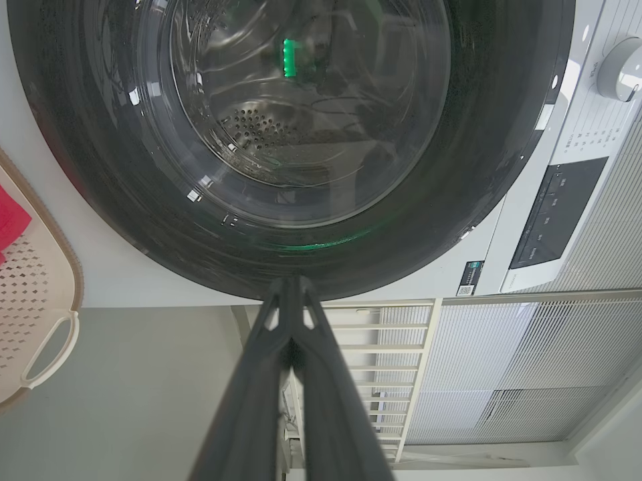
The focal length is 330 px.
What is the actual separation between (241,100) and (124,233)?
0.211m

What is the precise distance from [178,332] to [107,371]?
1.139 feet

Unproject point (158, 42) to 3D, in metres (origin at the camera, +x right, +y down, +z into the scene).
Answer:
(-0.167, -0.205, 0.312)

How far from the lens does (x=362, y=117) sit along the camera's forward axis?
36.8cm

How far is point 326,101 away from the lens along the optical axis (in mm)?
367

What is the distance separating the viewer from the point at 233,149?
390 mm

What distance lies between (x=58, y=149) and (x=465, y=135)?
42.0cm

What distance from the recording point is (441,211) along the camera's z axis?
36.9 centimetres

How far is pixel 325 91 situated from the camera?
0.361 metres

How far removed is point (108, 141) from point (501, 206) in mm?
451

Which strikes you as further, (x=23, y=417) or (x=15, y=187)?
(x=23, y=417)

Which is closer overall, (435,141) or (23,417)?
(435,141)

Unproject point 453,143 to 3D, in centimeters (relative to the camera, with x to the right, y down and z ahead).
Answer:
(13.5, -10.0, 34.4)

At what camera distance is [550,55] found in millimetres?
279

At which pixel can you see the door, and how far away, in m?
[485,167], 0.338 m

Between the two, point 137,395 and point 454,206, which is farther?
point 137,395

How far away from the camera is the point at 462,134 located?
1.106ft

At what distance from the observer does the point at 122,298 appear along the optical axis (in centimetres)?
49.2

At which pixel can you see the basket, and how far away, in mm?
(43,347), 378 mm
